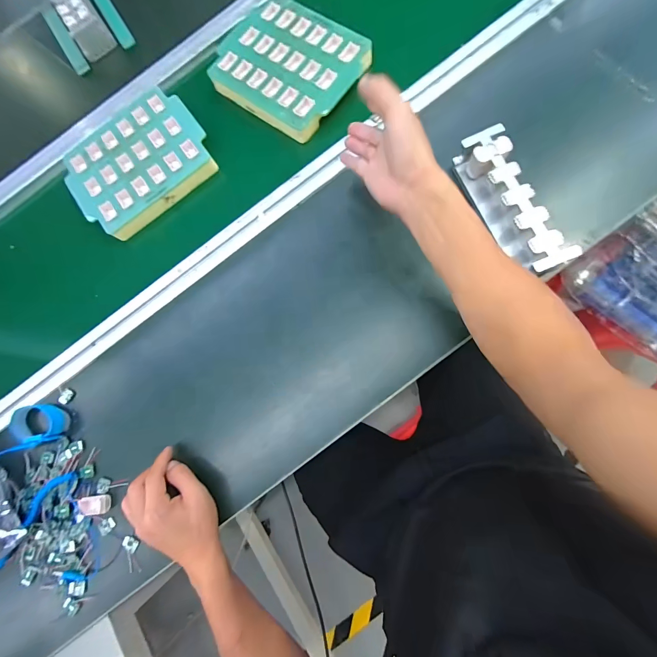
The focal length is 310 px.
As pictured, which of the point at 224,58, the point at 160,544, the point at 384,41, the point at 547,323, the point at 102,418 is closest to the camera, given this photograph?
the point at 547,323

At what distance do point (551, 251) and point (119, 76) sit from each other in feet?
2.616

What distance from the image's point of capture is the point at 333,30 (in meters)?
0.483

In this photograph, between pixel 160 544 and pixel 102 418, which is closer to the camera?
pixel 160 544

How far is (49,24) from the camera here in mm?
594

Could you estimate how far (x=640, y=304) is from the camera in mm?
514

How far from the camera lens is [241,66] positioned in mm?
493

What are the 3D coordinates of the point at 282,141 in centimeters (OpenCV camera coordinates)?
(-7.3, -30.1, 49.8)

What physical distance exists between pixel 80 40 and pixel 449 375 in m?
0.874

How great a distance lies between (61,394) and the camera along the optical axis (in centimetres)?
45.5

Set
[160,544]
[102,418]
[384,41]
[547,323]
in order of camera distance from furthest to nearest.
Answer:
[384,41] → [102,418] → [160,544] → [547,323]

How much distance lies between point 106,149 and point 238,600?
672 millimetres

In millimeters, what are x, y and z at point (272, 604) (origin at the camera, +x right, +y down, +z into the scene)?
(-165, 809, 908)

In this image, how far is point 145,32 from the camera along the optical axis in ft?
1.925

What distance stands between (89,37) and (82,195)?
0.315m

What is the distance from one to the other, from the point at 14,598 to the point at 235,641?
0.332 m

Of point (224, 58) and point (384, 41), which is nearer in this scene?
point (224, 58)

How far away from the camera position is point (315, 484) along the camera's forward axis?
0.572m

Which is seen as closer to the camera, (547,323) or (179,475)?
(547,323)

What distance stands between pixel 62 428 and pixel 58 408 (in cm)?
3.0

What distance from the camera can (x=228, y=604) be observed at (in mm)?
342

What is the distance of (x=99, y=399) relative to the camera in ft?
1.487

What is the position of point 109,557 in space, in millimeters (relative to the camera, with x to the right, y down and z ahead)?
(-290, 303, 409)
